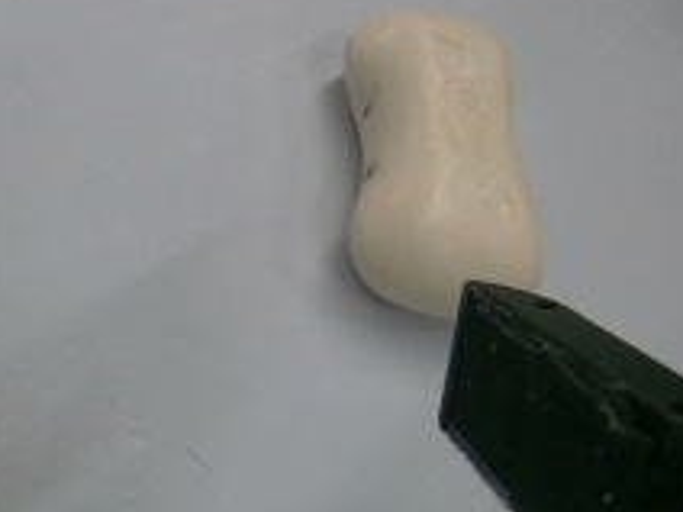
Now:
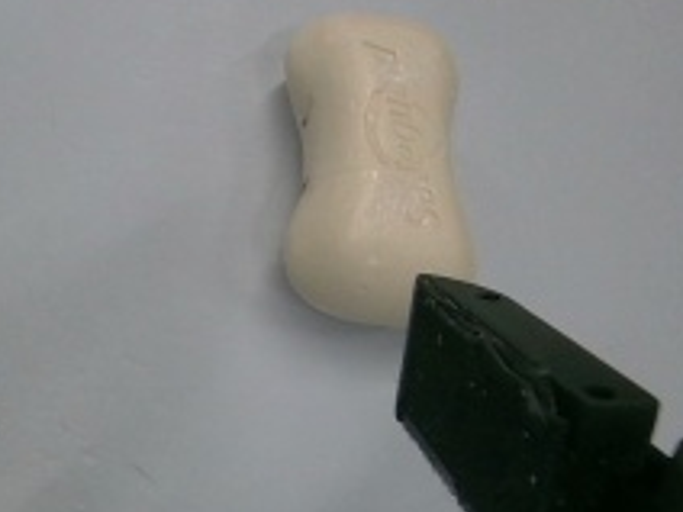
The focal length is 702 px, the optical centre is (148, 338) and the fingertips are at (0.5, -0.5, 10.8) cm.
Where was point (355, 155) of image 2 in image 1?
[431, 140]
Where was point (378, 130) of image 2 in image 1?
[451, 118]
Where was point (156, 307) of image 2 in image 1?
[209, 285]
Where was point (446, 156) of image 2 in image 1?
[514, 147]
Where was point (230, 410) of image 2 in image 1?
[290, 398]
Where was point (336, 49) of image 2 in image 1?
[405, 41]
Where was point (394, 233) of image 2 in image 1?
[472, 218]
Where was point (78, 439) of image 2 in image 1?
[128, 419]
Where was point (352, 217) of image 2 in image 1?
[431, 200]
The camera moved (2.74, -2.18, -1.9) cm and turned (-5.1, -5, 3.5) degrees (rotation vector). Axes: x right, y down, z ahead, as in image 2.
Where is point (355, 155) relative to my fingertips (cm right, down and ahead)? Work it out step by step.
In image 1: (431, 140)
Lens distortion: small
Corrected for the turn = (431, 140) rotated by (5.1, 5, -3.5) degrees = (500, 41)
Shift in x = 500 - 355 = 145 px
Pixels from centre = 500 - 148 = 352 px
Depth = (focal length · move right - pixels from centre · move ahead) / shift = (702 · 2.74 - 352 · (-1.9)) / 145 = (1923.48 - (-668.8)) / 145 = 2592.28 / 145 = 17.9 cm
Right of the camera = (x - centre x) · depth / focal length = (355 - 148) · 17.9 / 702 = 5.3 cm
Down from the camera = (y - centre y) · depth / focal length = (155 - 338) · 17.9 / 702 = -4.7 cm
Offset = (right, down, depth) - fingertips = (5.3, -4.7, 17.9) - (0.5, -0.5, 10.8) = (4.8, -4.2, 7.1) cm
Would closing now pinch that exact spot? no
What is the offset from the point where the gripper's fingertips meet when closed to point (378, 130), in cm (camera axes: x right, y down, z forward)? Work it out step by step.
In image 1: (451, 118)
Lens distortion: small
Corrected for the turn = (451, 118) rotated by (5.1, 5, -3.5) degrees = (522, 14)
Shift in x = 522 - 378 = 144 px
Pixels from centre = 522 - 148 = 374 px
Depth = (focal length · move right - pixels from centre · move ahead) / shift = (702 · 2.74 - 374 · (-1.9)) / 144 = (1923.48 - (-710.6)) / 144 = 2634.08 / 144 = 18.3 cm
Right of the camera = (x - centre x) · depth / focal length = (378 - 148) · 18.3 / 702 = 6.0 cm
Down from the camera = (y - centre y) · depth / focal length = (130 - 338) · 18.3 / 702 = -5.4 cm
Offset = (right, down, depth) - fingertips = (6.0, -5.4, 18.3) - (0.5, -0.5, 10.8) = (5.5, -4.9, 7.5) cm
Would closing now pinch that exact spot? no
